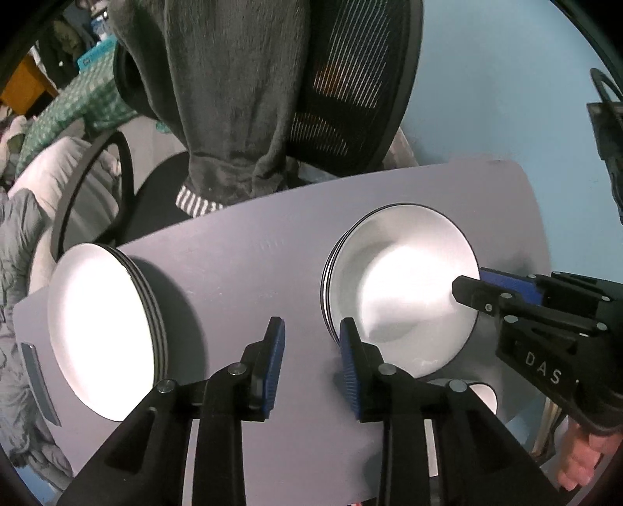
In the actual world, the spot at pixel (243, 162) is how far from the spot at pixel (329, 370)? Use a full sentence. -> The vector from the spot at pixel (243, 162) to the spot at pixel (329, 370) has a length of 33.3 cm.
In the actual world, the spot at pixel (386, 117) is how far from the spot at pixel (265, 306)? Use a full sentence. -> The vector from the spot at pixel (386, 117) to the spot at pixel (265, 306) has a length of 20.8 cm.
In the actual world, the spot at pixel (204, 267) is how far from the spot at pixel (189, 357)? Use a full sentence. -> The vector from the spot at pixel (204, 267) to the spot at pixel (189, 357) has a length of 7.5 cm.
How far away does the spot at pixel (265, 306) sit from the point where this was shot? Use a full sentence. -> The camera sees the spot at pixel (265, 306) at a depth of 17.2 cm.
